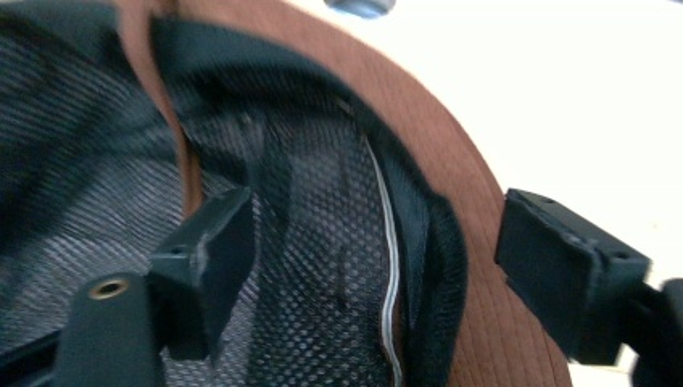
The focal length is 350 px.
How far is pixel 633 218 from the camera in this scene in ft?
0.564

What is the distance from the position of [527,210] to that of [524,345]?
6.5 centimetres

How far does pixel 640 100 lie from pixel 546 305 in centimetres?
19.3

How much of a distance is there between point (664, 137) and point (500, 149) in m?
0.096

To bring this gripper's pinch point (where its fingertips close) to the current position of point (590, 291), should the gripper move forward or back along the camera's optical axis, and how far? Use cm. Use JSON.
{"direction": "back", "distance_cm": 4.3}

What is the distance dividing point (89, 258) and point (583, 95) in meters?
0.264

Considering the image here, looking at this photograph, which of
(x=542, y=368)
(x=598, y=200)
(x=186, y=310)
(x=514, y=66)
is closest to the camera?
(x=186, y=310)

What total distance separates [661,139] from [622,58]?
5.9cm

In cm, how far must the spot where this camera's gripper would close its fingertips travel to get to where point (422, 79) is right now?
12.2

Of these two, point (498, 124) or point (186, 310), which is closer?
point (186, 310)

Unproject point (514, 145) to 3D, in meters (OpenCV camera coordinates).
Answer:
(0.093, -0.025, 0.186)

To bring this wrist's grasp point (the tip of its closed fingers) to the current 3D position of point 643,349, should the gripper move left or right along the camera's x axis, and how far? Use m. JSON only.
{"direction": "right", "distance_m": 0.048}

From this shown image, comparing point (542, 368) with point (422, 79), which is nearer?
point (542, 368)

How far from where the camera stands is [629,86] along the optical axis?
0.207 metres

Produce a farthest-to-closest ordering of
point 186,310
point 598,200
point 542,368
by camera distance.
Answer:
point 598,200 → point 542,368 → point 186,310

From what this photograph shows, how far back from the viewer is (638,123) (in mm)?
196

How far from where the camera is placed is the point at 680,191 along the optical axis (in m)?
0.179

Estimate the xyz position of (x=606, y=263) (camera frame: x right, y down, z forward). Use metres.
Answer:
(0.051, 0.014, 0.067)

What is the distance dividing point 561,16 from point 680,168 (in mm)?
118

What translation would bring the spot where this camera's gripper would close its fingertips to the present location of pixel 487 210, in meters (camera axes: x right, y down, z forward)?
(0.055, 0.001, 0.040)

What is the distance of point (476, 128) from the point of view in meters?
0.190

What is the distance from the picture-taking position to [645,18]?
0.761 ft

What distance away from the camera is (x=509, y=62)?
211 mm

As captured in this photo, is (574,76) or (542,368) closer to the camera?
(542,368)

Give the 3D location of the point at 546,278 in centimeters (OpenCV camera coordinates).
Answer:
(4.8, 2.0, 8.1)

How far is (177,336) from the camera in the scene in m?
0.067

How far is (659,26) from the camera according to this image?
229 mm
